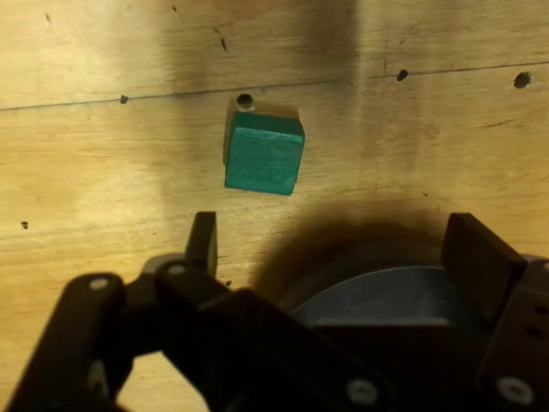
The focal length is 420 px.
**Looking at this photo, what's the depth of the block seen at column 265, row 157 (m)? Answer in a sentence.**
Measured from the camera, the block seen at column 265, row 157 is 0.214 m away.

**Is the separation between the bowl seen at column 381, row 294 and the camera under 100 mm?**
nope

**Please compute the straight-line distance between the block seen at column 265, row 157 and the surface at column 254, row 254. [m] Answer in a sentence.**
As the crow flies, the block seen at column 265, row 157 to the surface at column 254, row 254 is 0.092 m.

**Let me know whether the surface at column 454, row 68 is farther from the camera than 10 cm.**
yep

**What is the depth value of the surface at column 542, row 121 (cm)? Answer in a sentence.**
In this image, the depth of the surface at column 542, row 121 is roughly 25.0 cm.

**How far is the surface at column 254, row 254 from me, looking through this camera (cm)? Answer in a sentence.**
The z-distance from the camera to the surface at column 254, row 254 is 28.5 cm.

